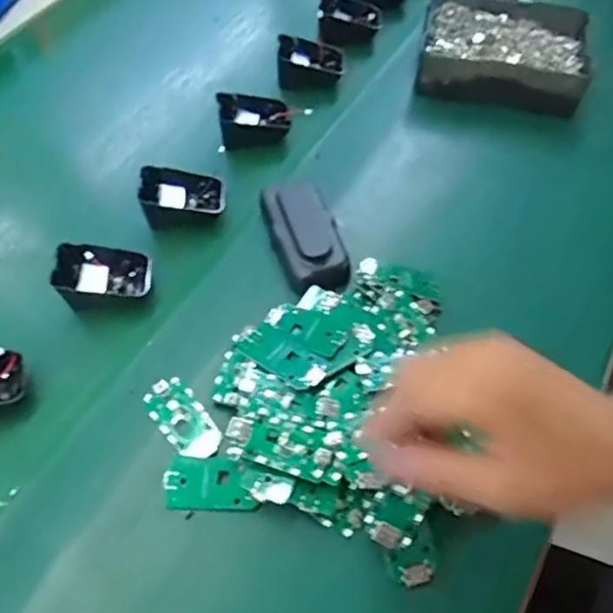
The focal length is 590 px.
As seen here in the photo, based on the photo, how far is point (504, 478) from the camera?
0.258 metres

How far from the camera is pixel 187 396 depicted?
0.408 metres

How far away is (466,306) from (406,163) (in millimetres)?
239

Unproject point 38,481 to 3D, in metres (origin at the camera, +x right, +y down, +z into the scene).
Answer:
(-0.176, 0.115, 0.389)

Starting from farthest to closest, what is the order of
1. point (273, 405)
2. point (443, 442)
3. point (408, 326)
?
point (408, 326) > point (273, 405) > point (443, 442)

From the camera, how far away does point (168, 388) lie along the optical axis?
0.410 m

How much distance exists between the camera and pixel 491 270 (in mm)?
736

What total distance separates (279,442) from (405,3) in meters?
0.563

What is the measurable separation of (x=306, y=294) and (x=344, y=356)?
0.215 ft

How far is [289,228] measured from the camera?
1.526 feet

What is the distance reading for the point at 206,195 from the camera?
510 millimetres

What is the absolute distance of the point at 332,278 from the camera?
453 mm

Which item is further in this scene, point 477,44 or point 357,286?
point 477,44

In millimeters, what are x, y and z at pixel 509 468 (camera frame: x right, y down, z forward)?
(88, 70, 257)

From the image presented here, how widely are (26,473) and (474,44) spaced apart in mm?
564

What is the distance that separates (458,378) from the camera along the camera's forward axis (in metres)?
0.260

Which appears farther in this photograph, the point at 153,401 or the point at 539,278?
the point at 539,278

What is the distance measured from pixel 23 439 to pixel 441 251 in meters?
0.514

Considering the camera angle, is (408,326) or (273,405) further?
(408,326)

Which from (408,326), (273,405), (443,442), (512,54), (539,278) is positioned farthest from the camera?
(539,278)

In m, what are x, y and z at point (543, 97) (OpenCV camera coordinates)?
(0.226, -0.199, 0.563)

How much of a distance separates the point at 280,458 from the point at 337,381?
0.069 meters

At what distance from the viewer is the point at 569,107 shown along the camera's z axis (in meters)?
0.570
